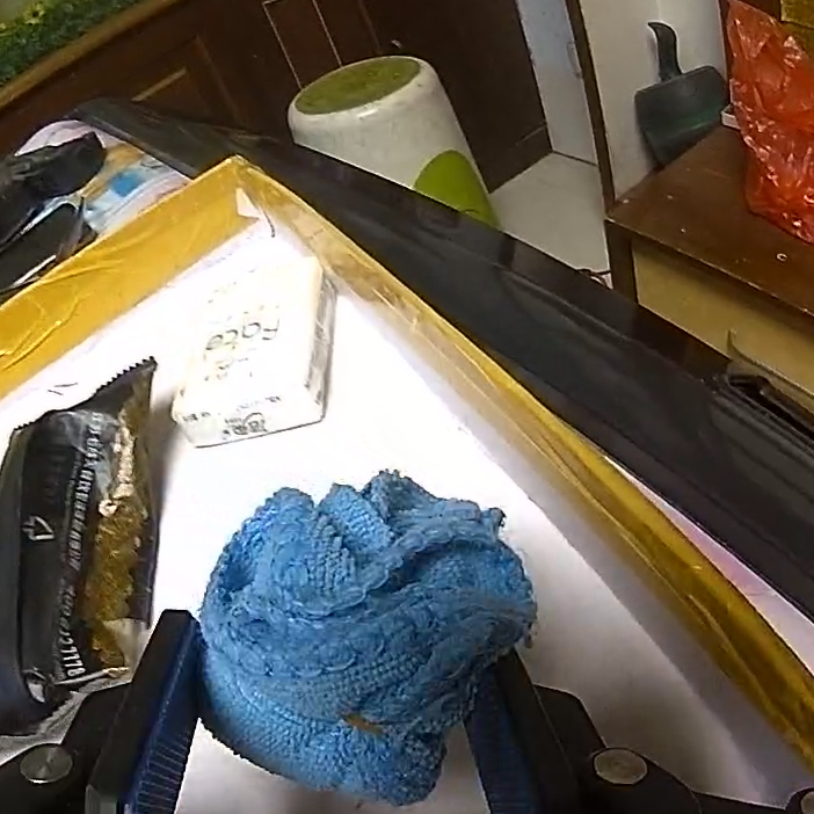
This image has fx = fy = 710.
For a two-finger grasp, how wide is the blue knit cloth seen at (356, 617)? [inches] roughly 1.8 in
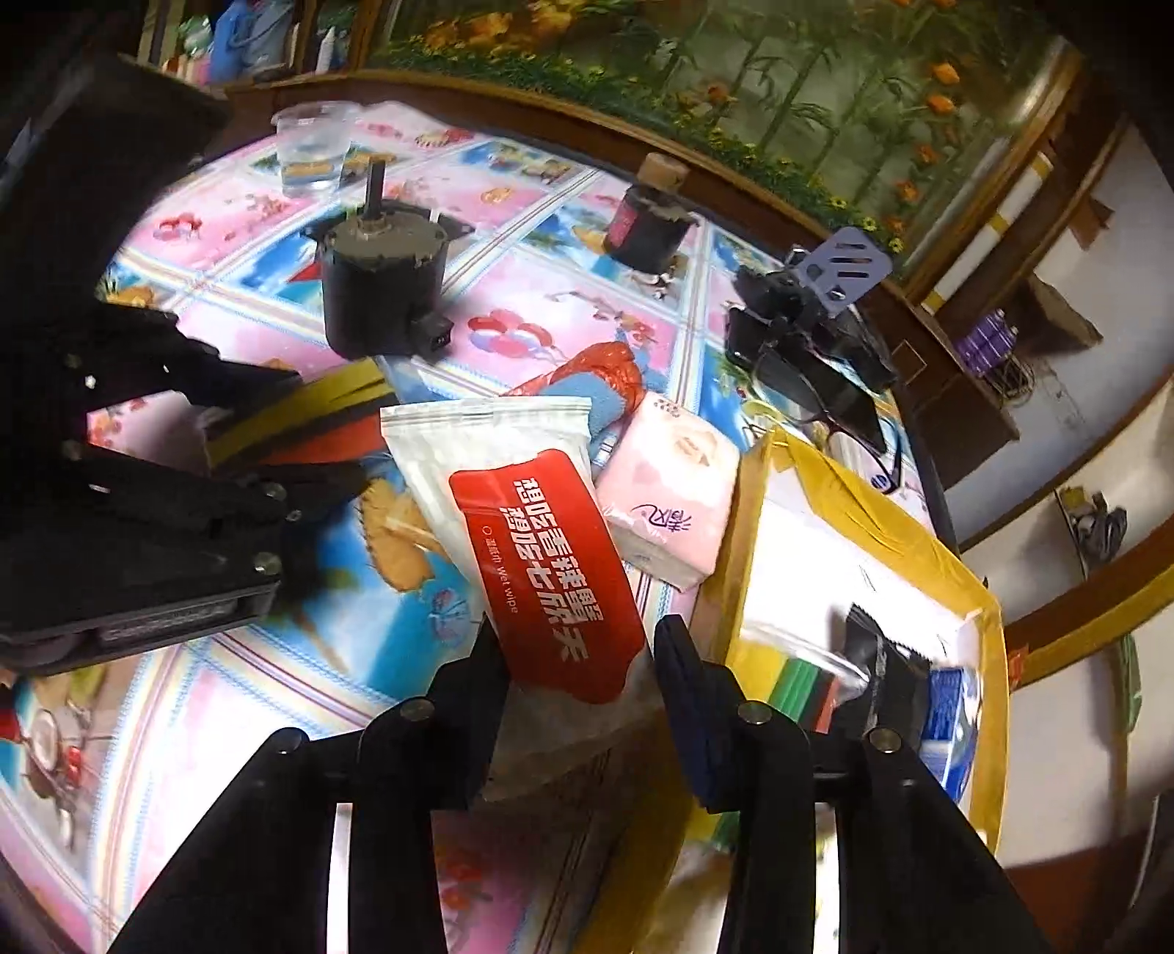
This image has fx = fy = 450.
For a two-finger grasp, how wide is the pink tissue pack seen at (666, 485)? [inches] roughly 2.2 in
